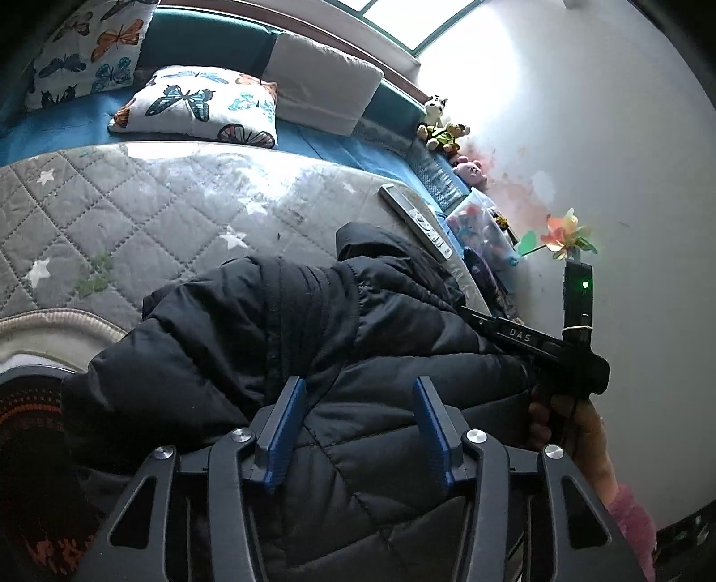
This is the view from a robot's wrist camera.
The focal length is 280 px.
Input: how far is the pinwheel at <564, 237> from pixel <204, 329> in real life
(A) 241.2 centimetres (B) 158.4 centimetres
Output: B
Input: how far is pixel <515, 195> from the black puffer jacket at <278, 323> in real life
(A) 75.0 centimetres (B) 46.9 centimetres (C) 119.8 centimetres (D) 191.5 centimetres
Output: D
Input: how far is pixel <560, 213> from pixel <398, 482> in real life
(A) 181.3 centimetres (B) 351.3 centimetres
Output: A
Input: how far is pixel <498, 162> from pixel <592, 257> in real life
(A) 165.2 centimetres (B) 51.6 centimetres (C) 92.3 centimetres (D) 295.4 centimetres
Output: C
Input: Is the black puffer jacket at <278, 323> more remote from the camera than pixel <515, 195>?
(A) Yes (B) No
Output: B
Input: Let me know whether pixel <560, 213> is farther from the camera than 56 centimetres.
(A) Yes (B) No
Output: A
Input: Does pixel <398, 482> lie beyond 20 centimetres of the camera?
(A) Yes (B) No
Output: B
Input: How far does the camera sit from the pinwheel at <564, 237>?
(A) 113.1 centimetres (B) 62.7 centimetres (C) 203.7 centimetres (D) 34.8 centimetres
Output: A
